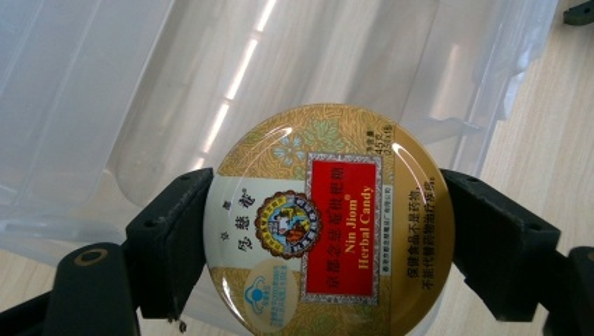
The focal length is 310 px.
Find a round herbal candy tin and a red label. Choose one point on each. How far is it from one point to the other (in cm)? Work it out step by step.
Round herbal candy tin: at (328, 216), depth ~ 8.2 cm
Red label: at (343, 191), depth ~ 8.2 cm
Gap across the image ~ 0.8 cm
Depth gap = 8.2 - 8.2 = 0.0 cm
Distance = sqrt(gap across the image**2 + depth gap**2) = sqrt(0.8**2 + 0.0**2) = 0.8 cm
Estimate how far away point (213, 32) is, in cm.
21.8
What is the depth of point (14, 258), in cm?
20.4
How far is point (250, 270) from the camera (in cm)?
8.1
